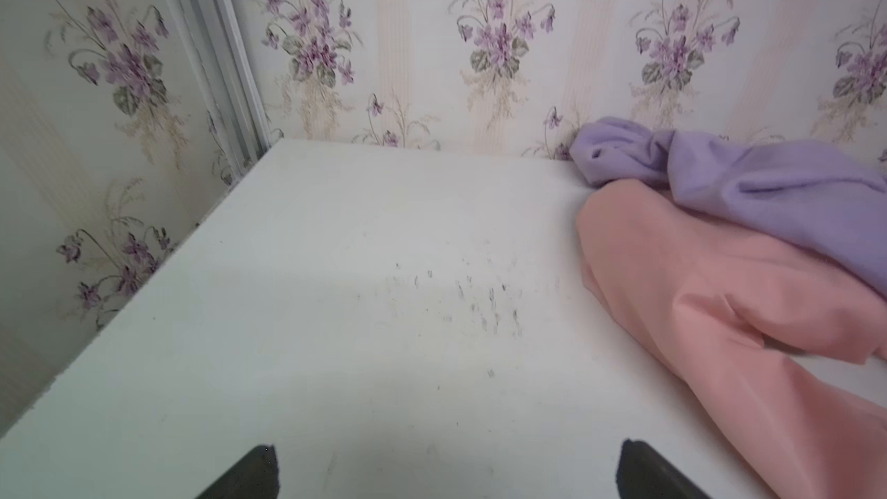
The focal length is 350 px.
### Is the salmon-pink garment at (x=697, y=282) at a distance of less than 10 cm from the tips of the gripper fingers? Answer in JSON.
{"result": false}

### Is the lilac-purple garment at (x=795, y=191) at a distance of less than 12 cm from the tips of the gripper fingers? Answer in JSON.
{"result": false}

